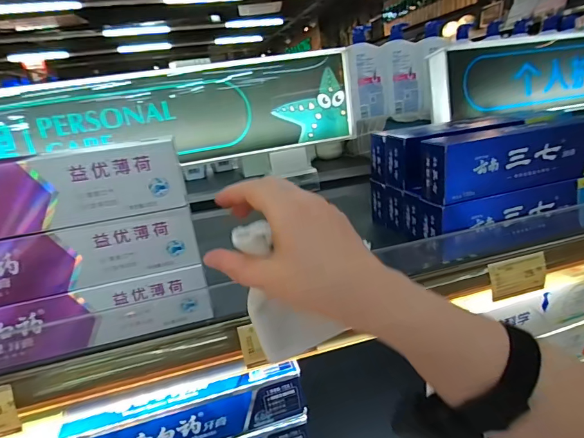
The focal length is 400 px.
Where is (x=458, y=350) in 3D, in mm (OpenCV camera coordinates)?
(107, 84, 245)

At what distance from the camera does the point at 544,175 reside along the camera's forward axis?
1.277 feet

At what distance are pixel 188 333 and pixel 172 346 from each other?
17mm

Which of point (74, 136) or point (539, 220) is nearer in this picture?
point (539, 220)

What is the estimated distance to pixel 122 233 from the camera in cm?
30.0

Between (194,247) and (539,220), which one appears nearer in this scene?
(194,247)

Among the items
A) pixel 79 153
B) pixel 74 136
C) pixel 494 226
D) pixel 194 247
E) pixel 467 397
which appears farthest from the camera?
pixel 74 136

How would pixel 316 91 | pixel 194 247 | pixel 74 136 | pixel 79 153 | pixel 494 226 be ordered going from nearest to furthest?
1. pixel 79 153
2. pixel 194 247
3. pixel 494 226
4. pixel 74 136
5. pixel 316 91

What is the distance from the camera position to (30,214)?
28.1 cm

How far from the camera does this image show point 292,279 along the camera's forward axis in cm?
26.0

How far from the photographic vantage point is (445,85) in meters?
0.844

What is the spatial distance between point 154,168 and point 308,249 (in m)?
0.127

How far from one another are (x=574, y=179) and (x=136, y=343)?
1.476 feet

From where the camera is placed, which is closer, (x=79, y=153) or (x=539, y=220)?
(x=79, y=153)

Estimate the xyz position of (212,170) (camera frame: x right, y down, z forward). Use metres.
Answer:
(-0.227, -0.135, 1.165)

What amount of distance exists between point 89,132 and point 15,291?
1.396 feet

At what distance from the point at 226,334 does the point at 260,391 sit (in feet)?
0.266

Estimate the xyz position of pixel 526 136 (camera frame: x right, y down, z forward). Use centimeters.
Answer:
(21.3, -7.5, 35.8)

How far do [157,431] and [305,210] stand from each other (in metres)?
0.257

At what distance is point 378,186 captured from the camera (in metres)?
0.494

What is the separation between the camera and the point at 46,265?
0.294 metres

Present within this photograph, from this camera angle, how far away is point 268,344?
0.307 metres

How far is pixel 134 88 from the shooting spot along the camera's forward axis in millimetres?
684
